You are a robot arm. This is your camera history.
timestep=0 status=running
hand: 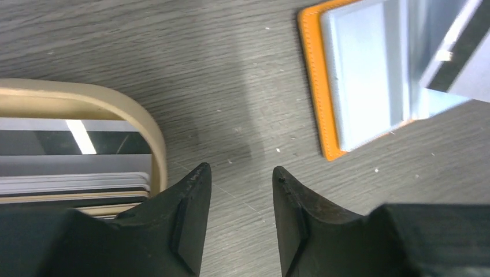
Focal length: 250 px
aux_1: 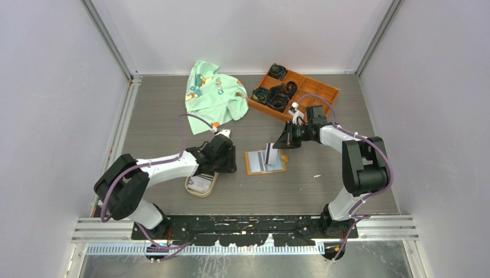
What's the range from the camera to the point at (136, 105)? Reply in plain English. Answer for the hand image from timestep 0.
Seen from the camera, the point at (136, 105) lies at a depth of 5.3 inches.
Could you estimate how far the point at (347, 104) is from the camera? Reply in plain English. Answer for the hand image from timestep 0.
The range from the camera to the point at (347, 104) is 6.5 inches.
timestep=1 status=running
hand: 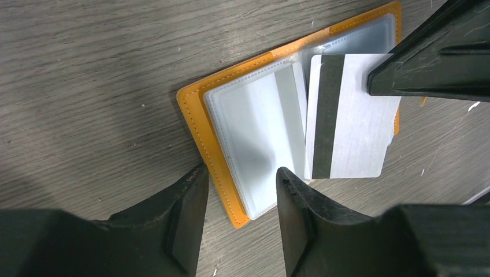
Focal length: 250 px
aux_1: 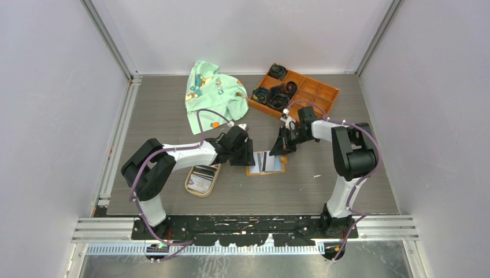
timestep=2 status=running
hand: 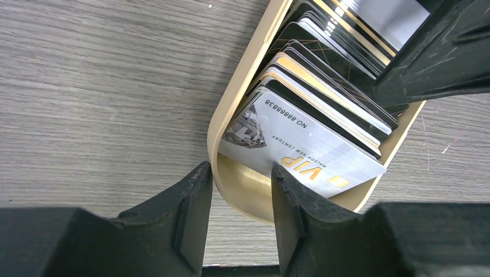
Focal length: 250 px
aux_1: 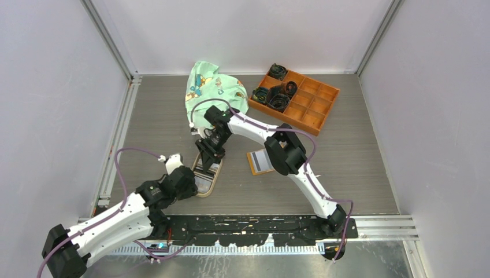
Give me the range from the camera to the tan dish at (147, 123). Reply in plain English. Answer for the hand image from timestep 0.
The tan dish at (147, 123) appears at a camera distance of 5.1 inches.
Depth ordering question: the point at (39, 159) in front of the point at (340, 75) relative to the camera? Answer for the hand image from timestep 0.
Yes.
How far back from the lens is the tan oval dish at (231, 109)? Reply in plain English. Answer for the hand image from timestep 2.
The tan oval dish at (231, 109) lies at roughly 4.7 inches from the camera.
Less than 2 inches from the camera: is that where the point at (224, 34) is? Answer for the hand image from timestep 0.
No.
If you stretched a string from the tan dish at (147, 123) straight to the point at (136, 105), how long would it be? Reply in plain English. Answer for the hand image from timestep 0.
The 3D distance between the tan dish at (147, 123) and the point at (136, 105) comes to 0.5 inches.
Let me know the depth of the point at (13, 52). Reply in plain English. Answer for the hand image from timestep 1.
The depth of the point at (13, 52) is 3.8 inches.
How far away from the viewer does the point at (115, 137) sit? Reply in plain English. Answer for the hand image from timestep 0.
In camera coordinates, the point at (115, 137) has a depth of 5.4 inches.
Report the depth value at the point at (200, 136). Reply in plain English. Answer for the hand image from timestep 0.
The camera is separated from the point at (200, 136) by 6.1 inches.
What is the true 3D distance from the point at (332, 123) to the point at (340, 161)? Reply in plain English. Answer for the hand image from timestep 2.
The point at (332, 123) and the point at (340, 161) are 0.9 inches apart.
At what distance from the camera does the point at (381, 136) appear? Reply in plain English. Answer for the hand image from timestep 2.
Along the camera's viewing axis, the point at (381, 136) is 5.7 inches out.
